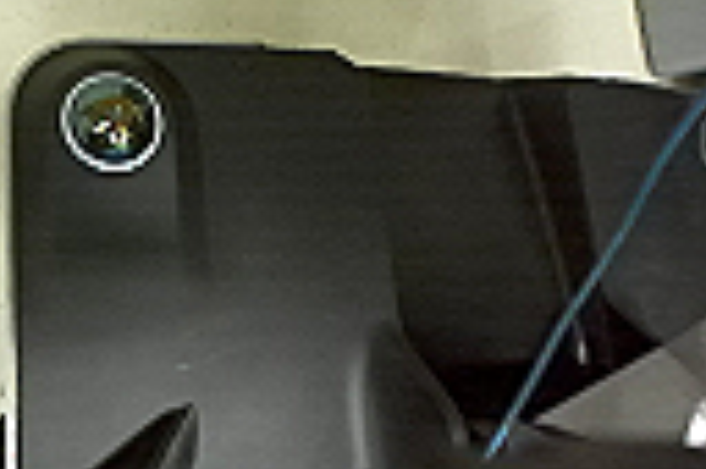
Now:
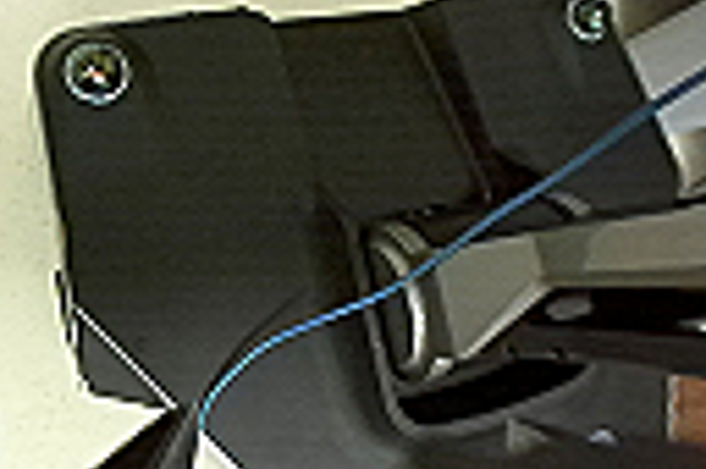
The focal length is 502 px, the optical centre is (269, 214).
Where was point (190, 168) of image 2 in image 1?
[228, 287]
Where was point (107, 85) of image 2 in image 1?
[126, 149]
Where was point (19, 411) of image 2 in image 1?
out of view
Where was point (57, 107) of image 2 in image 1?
[40, 166]
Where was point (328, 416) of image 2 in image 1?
out of view
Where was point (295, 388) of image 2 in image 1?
out of view
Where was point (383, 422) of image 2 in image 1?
out of view
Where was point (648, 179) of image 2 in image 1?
out of view
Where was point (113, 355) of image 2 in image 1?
out of view
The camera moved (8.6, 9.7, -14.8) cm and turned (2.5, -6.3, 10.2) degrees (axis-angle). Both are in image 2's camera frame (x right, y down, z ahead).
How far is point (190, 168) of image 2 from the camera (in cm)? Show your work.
Same point in image 1: (228, 287)
Lens distortion: small
Without the rotation = (228, 287) rotated by (-2.5, 6.3, -10.2) degrees = (299, 311)
Shift in y = 311 − 168 = 143 px
Pixels from centre = 311 − 214 = 97 px
Depth = (focal length × move down − pixels from centre × move ahead) / shift = (502 × 9.7 − 97 × (-14.8)) / 143 = (4869.4 − (-1435.6)) / 143 = 6305 / 143 = 44.1 cm
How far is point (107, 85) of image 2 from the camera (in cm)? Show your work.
Same point in image 1: (126, 149)
Lens distortion: small
Without the rotation = (126, 149) rotated by (-2.5, 6.3, -10.2) degrees = (177, 193)
Shift in y = 193 − 85 = 108 px
Pixels from centre = 193 − 214 = -21 px
Depth = (focal length × move down − pixels from centre × move ahead) / shift = (502 × 9.7 − (-21) × (-14.8)) / 108 = (4869.4 − 310.8) / 108 = 4558.6 / 108 = 42.2 cm
